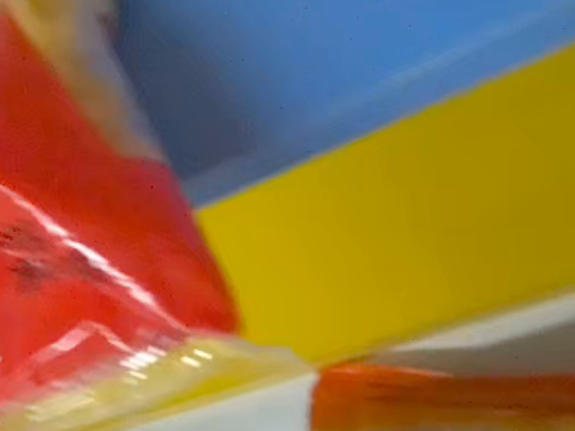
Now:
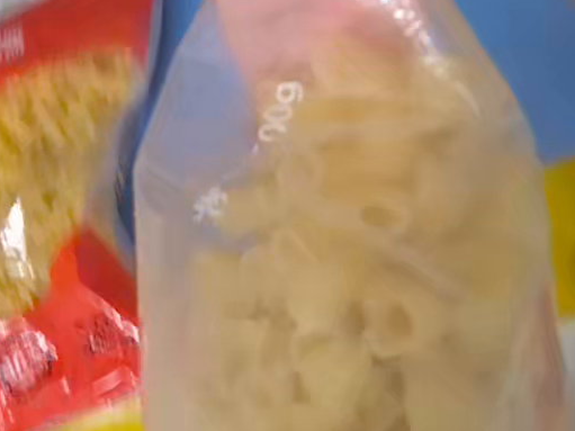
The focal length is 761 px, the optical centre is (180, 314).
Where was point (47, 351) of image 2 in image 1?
out of view
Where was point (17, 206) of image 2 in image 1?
out of view
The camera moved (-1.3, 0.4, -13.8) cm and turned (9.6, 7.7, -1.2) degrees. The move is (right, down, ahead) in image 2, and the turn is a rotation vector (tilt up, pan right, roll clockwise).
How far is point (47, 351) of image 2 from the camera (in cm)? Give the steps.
Same point in image 1: out of view, so can't triangulate
Depth by eye: about 26.8 cm
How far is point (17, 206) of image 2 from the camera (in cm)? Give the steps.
Same point in image 1: out of view, so can't triangulate
Depth by eye: about 29.0 cm
